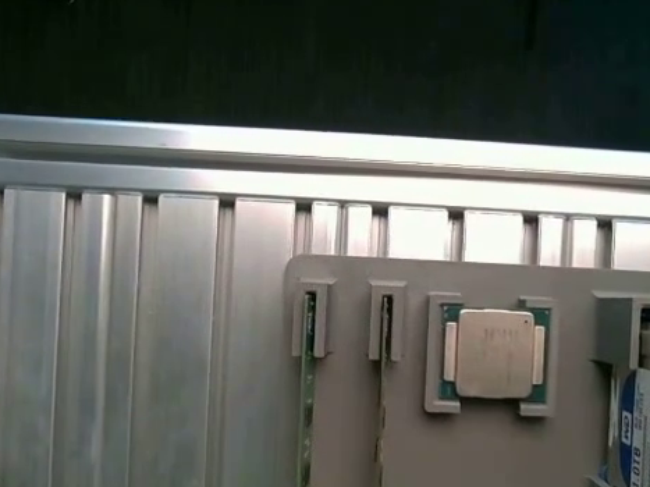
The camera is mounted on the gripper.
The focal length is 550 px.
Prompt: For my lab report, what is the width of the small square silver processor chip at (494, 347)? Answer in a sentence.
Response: Measured across, the small square silver processor chip at (494, 347) comes to 3.8cm.

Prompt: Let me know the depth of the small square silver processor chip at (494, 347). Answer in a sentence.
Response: The estimated depth of the small square silver processor chip at (494, 347) from the camera is 26.7cm.

